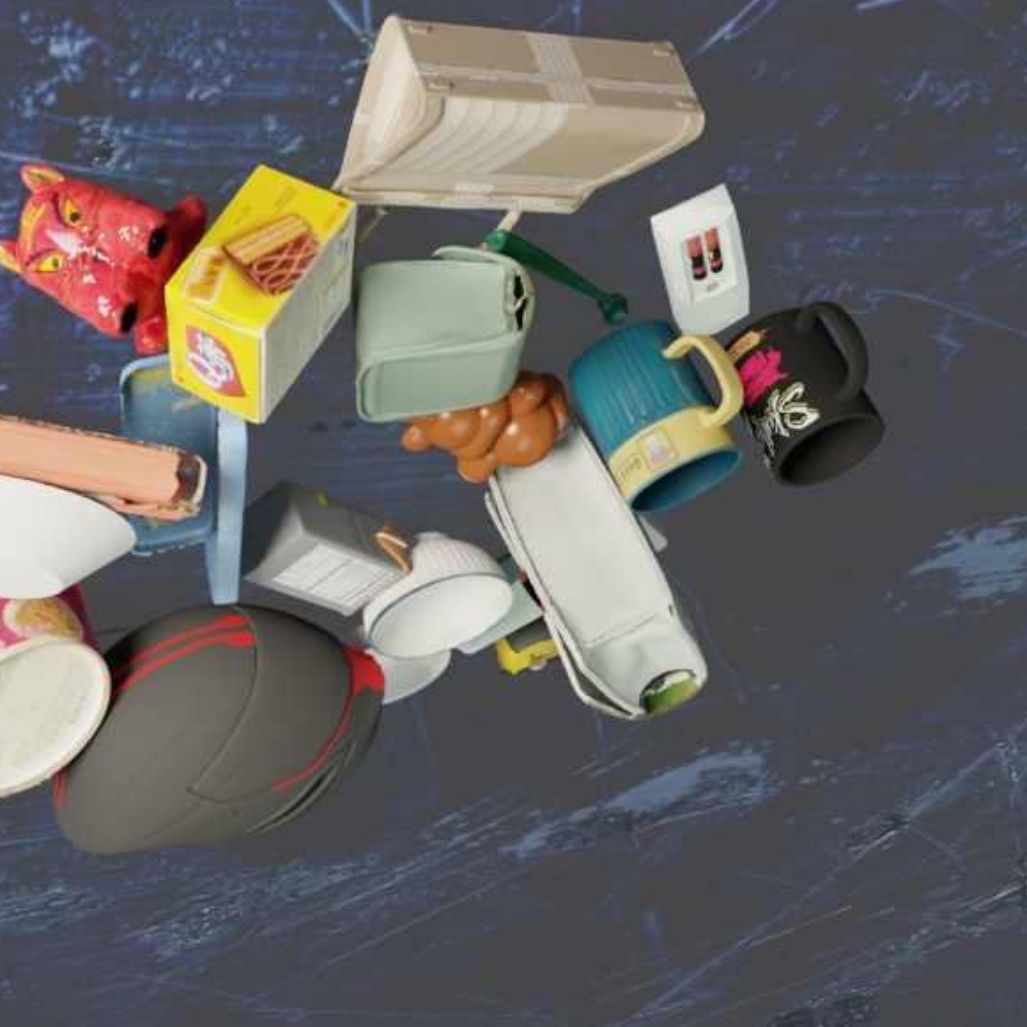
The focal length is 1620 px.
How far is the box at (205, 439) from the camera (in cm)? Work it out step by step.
Edge pixels: (136, 360), (234, 602)
Physical span ≈ 16.9 cm
Span in the image = √((234 - 136)² + (602 - 360)²) = 261 px
Depth = focal length · physical span / span in the image = 1620 · 16.9 / 261 = 104.9 cm
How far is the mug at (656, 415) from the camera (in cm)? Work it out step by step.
Edge pixels: (623, 325), (705, 490)
Physical span ≈ 12.3 cm
Span in the image = √((705 - 623)² + (490 - 325)²) = 184 px
Depth = focal length · physical span / span in the image = 1620 · 12.3 / 184 = 108.3 cm
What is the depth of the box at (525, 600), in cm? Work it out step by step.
Edge pixels: (459, 652), (664, 534)
Physical span ≈ 19.2 cm
Span in the image = √((664 - 459)² + (652 - 534)²) = 237 px
Depth = focal length · physical span / span in the image = 1620 · 19.2 / 237 = 131.2 cm
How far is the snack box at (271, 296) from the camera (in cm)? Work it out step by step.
Edge pixels: (333, 191), (188, 392)
Physical span ≈ 13.4 cm
Span in the image = √((333 - 188)² + (392 - 191)²) = 248 px
Depth = focal length · physical span / span in the image = 1620 · 13.4 / 248 = 87.5 cm
